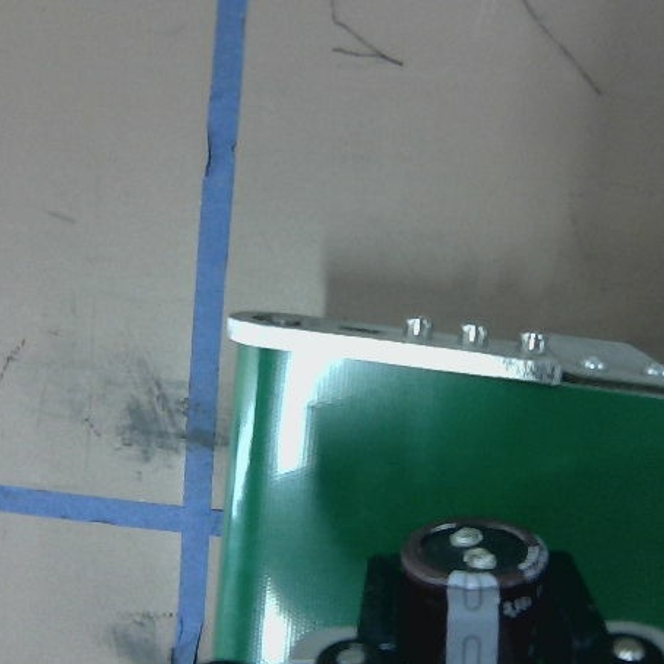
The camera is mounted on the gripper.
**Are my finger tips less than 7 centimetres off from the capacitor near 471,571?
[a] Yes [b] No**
[a] Yes

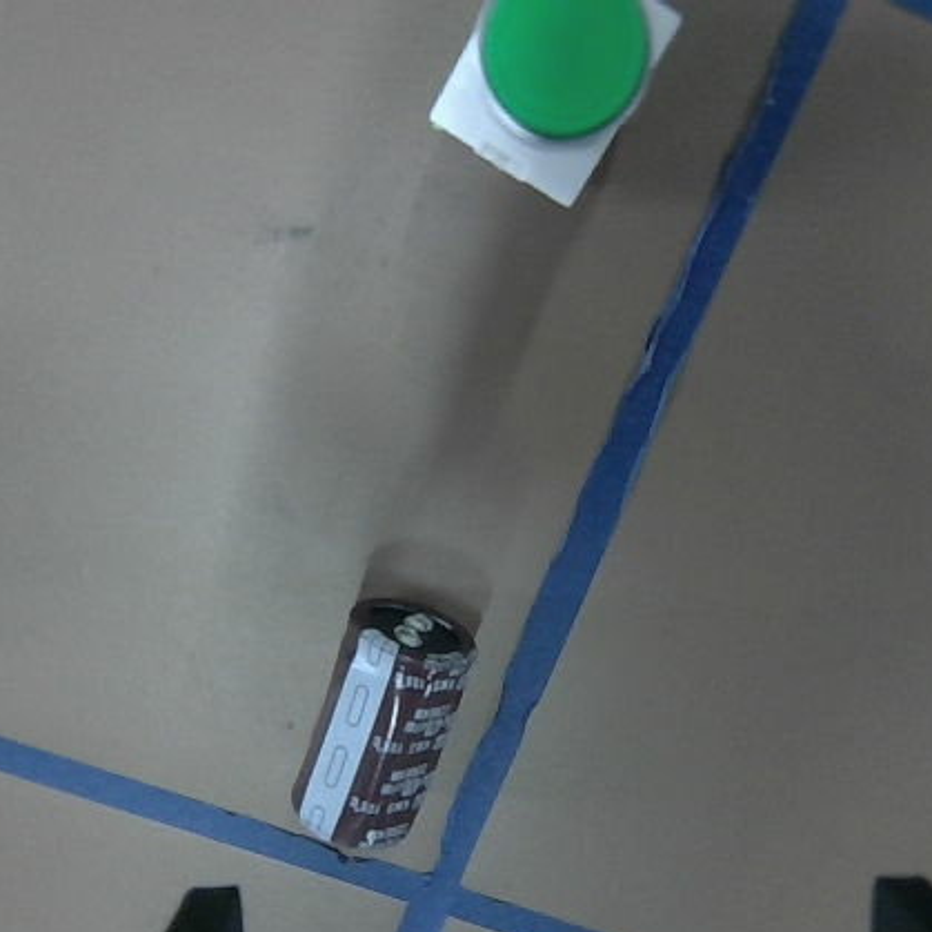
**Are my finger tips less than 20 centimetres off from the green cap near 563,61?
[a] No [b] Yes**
[b] Yes

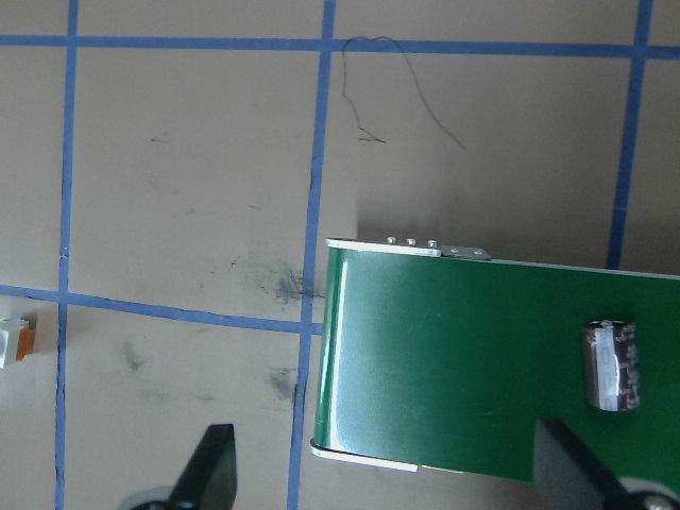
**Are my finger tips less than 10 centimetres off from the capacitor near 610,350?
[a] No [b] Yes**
[a] No

